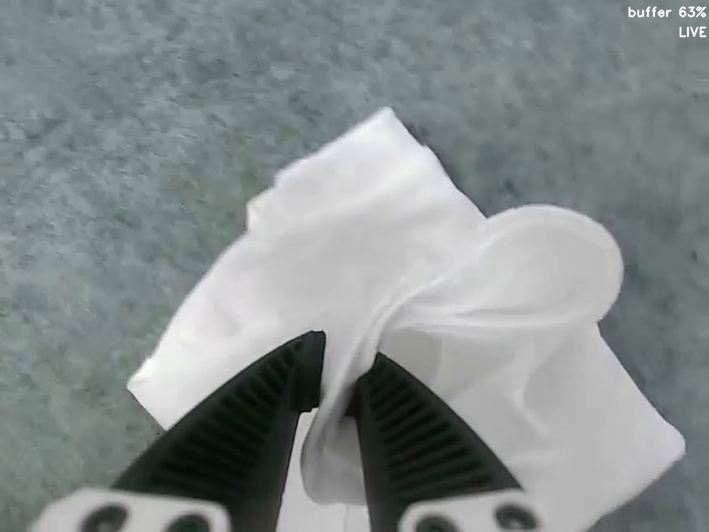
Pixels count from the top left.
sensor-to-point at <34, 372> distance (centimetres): 18.8
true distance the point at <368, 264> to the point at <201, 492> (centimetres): 10.9
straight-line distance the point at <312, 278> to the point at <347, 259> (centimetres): 1.4
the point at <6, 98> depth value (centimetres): 18.4
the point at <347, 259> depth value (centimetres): 17.6
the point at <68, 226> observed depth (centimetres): 18.7
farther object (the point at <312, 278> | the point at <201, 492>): point at <312, 278>
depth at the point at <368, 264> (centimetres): 17.5
